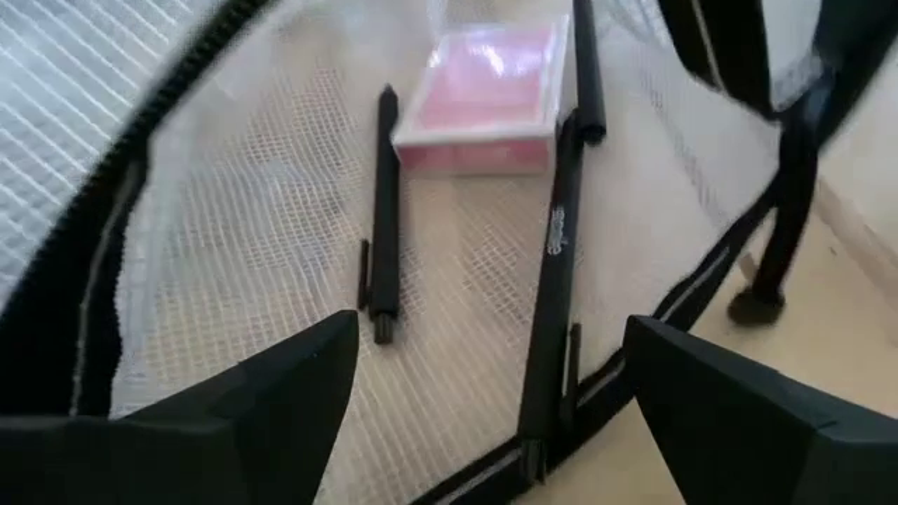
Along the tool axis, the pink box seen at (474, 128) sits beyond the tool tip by 95 millimeters.
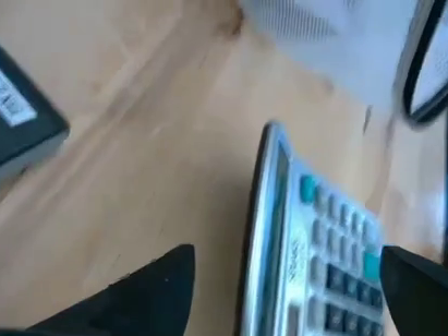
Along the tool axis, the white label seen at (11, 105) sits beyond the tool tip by 30 millimeters.
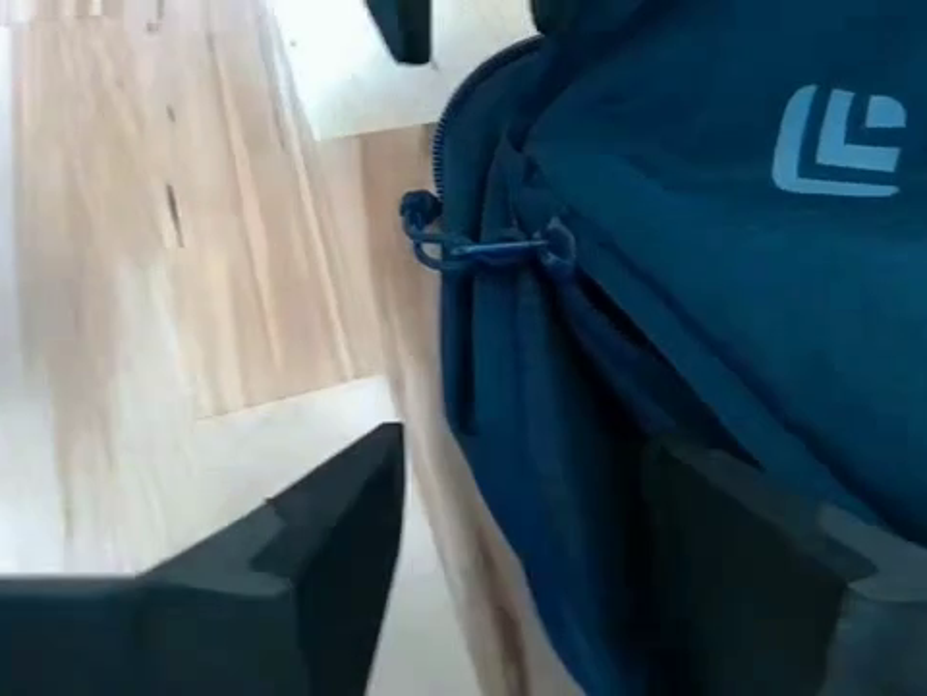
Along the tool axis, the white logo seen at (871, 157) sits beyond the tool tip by 30 millimeters.
